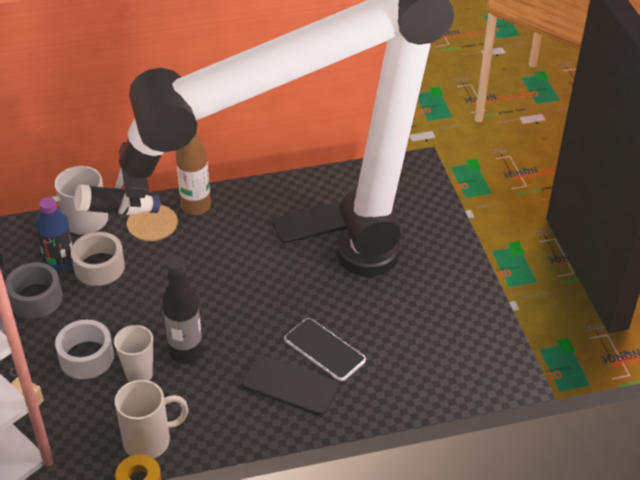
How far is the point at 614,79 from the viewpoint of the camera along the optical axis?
297.0cm

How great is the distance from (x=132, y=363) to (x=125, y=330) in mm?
60

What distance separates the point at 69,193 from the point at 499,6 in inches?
70.64

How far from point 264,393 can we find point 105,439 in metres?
0.278

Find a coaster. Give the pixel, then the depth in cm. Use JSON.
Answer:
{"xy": [153, 224], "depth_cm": 229.6}

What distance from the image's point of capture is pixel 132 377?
6.580 ft

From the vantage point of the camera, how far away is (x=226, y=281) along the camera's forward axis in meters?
2.196

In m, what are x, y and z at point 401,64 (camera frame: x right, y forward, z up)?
(0.133, 1.897, 0.286)

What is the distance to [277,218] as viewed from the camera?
2.304m

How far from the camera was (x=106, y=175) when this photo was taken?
8.684 feet

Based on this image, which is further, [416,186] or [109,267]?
[416,186]

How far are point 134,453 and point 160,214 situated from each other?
0.574m

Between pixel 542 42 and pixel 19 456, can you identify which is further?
pixel 542 42

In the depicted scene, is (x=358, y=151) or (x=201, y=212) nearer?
(x=201, y=212)

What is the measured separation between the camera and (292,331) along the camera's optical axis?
2100mm

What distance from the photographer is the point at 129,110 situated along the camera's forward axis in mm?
2534

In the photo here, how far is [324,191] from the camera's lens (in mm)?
2372

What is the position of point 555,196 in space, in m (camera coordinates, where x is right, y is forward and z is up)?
(0.708, 3.493, 0.131)
